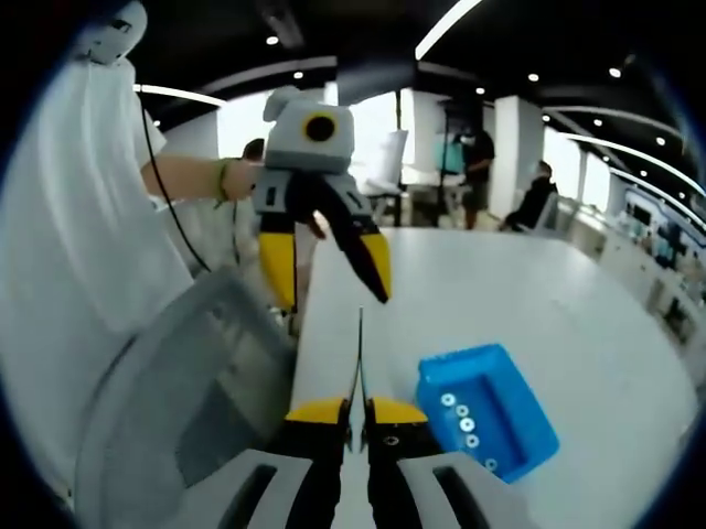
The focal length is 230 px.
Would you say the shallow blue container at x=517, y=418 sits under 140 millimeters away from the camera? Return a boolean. false
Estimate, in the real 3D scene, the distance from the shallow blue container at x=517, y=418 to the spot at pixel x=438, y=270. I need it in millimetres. about 389 millimeters
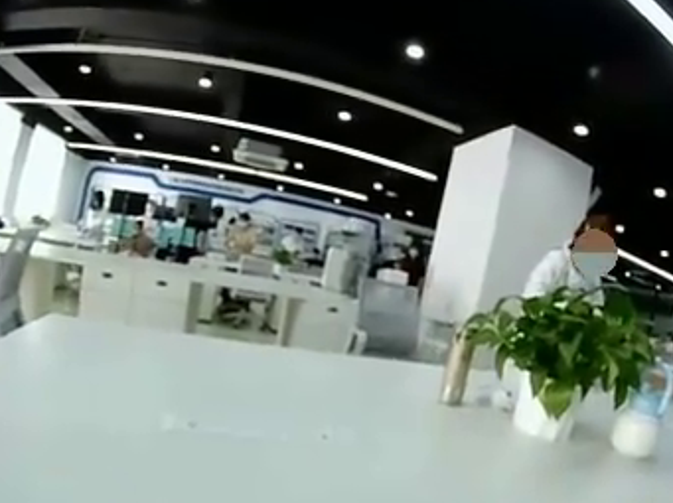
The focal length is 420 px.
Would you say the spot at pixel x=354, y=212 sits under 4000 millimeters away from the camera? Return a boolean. false
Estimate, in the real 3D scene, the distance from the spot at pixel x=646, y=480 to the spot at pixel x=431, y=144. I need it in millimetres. about 4155 millimeters
